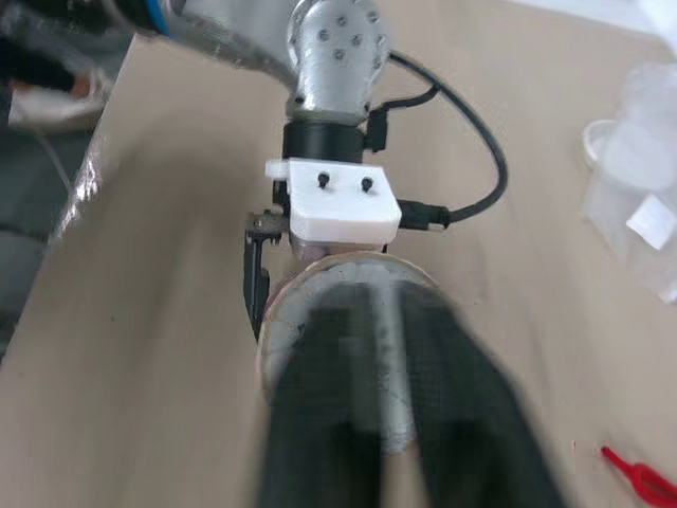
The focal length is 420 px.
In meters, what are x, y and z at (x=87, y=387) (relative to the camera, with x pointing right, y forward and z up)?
(-0.147, 0.239, -0.077)

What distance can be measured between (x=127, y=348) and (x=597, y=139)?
1.607ft

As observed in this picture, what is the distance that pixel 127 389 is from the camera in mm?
243

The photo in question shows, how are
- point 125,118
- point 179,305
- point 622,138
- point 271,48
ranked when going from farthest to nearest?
point 622,138, point 125,118, point 179,305, point 271,48

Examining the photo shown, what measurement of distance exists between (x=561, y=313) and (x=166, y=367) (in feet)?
0.973

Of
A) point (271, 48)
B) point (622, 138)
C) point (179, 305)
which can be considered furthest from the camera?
point (622, 138)

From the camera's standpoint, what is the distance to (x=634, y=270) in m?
0.374

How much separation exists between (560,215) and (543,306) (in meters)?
0.106

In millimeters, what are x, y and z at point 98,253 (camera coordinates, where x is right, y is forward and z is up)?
(-165, 282, 1)

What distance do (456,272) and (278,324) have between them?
0.249 meters

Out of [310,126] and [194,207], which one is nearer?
[310,126]

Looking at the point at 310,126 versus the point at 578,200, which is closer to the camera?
the point at 310,126

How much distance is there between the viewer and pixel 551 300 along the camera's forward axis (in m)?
0.338

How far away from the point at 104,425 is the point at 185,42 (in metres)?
0.222

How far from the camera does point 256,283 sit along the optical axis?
24.0cm

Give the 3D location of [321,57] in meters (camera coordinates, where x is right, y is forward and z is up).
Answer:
(-0.010, 0.215, 0.103)

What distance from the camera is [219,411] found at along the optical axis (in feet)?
0.808

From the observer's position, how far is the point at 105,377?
0.800 ft

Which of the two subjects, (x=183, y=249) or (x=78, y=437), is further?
(x=183, y=249)

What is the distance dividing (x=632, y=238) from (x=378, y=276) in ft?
1.282

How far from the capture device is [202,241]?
0.990 feet

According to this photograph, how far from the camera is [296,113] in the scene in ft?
0.733

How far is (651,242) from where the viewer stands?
392mm
